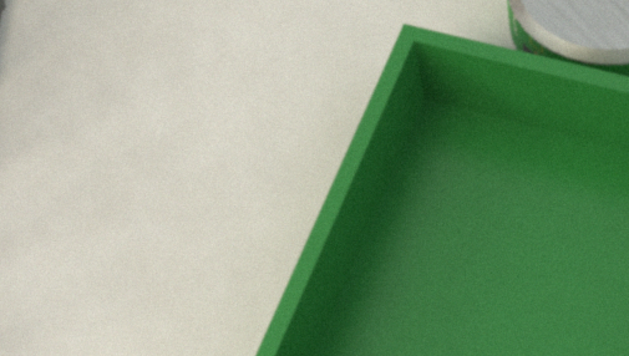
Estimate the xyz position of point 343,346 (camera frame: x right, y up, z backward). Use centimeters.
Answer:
(1.1, -6.6, -52.7)

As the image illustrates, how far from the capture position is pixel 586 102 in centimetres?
52.8

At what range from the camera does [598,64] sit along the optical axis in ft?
1.762

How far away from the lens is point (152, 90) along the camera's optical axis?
0.606m

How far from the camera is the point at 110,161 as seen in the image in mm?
591

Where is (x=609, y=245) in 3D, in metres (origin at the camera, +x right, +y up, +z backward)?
(0.115, -0.026, -0.529)

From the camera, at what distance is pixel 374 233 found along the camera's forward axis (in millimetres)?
549

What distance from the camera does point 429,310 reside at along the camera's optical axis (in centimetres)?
52.8

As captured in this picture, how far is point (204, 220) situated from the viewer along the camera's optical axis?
569 mm

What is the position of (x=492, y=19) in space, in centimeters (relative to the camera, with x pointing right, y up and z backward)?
(7.7, 6.9, -59.3)

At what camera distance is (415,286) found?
21.04 inches

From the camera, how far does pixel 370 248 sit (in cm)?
54.6
